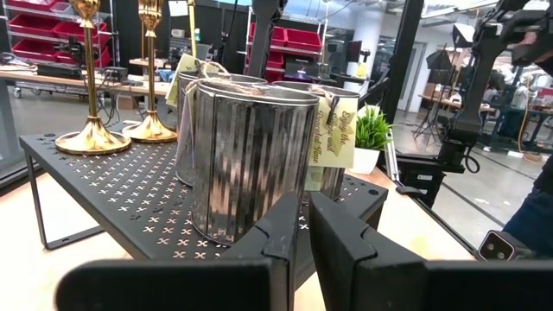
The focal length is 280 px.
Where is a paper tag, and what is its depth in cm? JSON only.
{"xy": [333, 143], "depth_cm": 20.7}
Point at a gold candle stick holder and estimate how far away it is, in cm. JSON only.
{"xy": [92, 141], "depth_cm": 27.3}
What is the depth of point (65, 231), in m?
0.358
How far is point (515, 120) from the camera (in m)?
4.009
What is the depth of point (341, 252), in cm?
6.7
